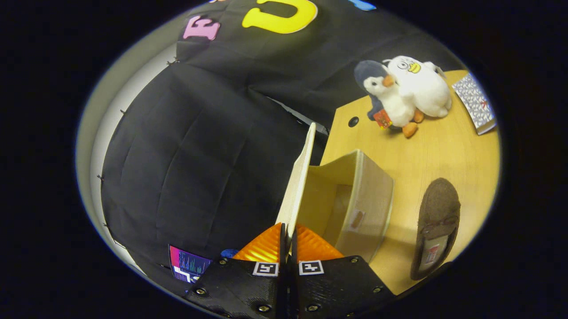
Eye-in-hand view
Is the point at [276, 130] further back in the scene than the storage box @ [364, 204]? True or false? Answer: True.
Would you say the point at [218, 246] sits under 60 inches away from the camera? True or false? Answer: True.
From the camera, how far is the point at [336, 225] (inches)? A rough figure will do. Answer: Estimated at 14 inches.
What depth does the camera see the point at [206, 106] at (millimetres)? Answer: Maybe 747 millimetres.
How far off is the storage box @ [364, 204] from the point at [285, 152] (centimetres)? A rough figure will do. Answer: 77 centimetres
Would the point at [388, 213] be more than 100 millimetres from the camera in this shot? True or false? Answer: True.
